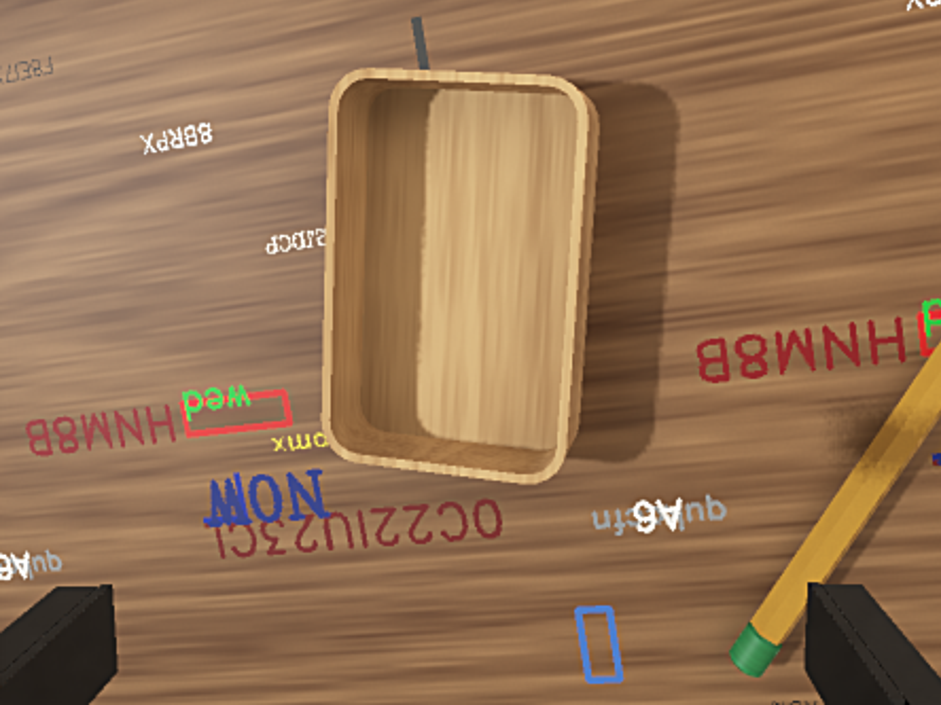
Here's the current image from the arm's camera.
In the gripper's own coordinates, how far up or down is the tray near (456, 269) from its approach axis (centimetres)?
up 3.9
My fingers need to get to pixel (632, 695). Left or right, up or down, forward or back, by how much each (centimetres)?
right 3.8, down 8.5, forward 11.7
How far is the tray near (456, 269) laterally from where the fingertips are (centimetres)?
left 1.2
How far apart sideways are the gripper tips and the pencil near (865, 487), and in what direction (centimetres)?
right 9.4
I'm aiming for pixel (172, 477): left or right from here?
left
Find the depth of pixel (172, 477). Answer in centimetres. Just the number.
26.1
